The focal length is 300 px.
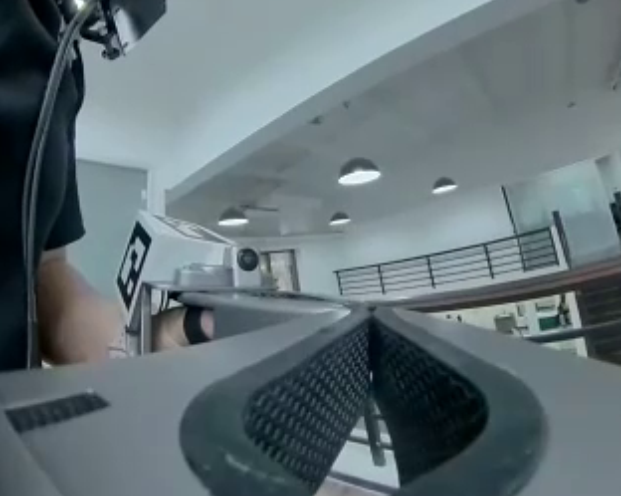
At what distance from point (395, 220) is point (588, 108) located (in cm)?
529.4

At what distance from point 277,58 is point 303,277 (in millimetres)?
7072

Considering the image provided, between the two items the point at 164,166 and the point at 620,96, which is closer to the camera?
the point at 164,166

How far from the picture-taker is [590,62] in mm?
2837

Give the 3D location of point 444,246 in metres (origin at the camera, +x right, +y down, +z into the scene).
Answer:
(3.193, 0.059, 6.911)

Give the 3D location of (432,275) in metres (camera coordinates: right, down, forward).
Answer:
(2.923, 0.773, 7.119)

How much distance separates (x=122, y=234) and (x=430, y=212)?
6.48 metres

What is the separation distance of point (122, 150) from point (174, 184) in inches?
25.97

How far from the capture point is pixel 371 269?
26.809 feet

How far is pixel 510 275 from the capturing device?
5.98 m

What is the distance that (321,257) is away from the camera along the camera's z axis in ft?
29.00

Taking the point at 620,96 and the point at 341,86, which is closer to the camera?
the point at 341,86

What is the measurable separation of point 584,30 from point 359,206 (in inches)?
245.15

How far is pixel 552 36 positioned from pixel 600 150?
329.8 centimetres

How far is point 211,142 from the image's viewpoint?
231.5cm

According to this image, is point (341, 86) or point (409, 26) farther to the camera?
point (341, 86)

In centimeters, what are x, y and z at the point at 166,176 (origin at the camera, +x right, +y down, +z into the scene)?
(-146.3, -65.0, 292.3)

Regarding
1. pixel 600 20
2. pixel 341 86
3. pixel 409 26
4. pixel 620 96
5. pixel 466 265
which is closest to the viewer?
pixel 409 26

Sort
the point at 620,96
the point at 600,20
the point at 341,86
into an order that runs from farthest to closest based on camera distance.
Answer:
the point at 620,96
the point at 600,20
the point at 341,86

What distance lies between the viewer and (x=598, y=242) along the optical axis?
4763 millimetres

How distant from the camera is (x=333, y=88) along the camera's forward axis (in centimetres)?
148.1

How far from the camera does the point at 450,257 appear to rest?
6.85m

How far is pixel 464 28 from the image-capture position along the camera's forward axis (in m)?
1.00
